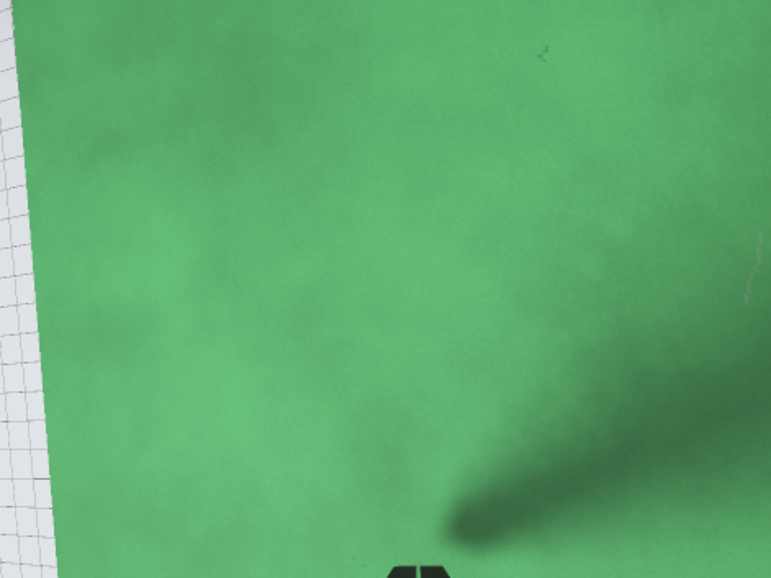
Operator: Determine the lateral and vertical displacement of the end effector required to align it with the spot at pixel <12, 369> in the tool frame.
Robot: Left 14.1 cm, then up 3.7 cm.
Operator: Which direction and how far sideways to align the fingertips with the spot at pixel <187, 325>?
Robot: Left 6.9 cm.
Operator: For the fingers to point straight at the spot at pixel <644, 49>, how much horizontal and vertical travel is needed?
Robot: Right 5.0 cm, then up 12.3 cm.
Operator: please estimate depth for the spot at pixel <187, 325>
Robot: 16.3 cm.
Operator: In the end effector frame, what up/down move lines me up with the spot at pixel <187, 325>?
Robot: Up 5.6 cm.
